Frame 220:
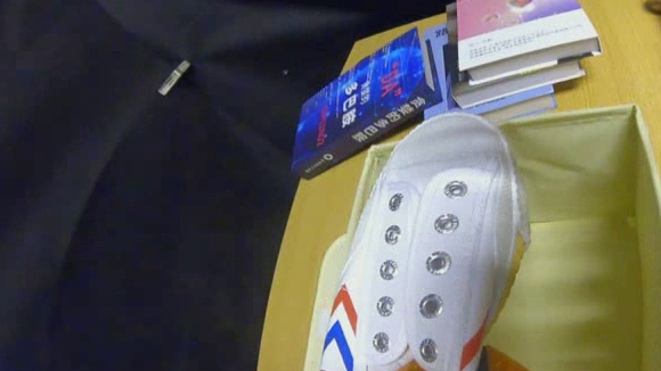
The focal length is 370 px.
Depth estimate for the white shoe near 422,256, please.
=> 13.8 centimeters
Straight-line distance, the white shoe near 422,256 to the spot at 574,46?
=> 33.2 centimeters
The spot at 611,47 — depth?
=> 36.4 centimeters
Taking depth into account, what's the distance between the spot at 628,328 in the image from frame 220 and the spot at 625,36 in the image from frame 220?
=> 43.8 centimeters
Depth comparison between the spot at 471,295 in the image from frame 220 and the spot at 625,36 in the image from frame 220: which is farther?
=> the spot at 625,36 in the image from frame 220
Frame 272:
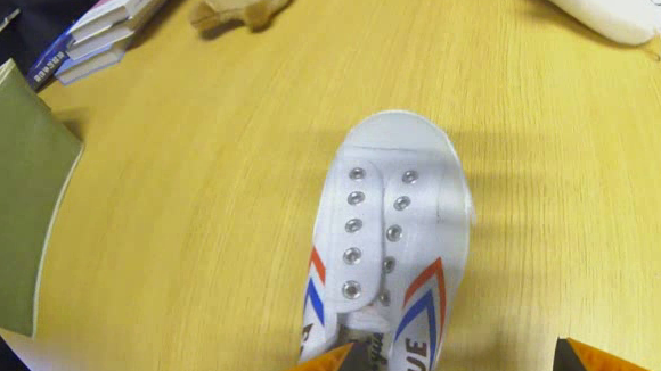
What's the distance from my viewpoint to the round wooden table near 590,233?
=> 19.5 centimeters
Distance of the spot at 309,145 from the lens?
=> 29.6 centimeters
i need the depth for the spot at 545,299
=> 18.6 centimeters
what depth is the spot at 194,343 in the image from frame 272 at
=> 24.3 centimeters
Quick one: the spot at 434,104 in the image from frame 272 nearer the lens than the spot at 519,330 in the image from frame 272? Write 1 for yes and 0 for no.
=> 0
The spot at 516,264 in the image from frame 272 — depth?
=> 20.2 centimeters
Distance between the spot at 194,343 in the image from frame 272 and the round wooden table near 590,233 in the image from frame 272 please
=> 29.4 centimeters
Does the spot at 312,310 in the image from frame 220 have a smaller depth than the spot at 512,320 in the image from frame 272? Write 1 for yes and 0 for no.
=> 0
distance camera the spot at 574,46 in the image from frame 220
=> 30.2 centimeters
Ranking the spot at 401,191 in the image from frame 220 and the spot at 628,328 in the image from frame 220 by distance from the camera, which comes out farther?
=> the spot at 628,328 in the image from frame 220
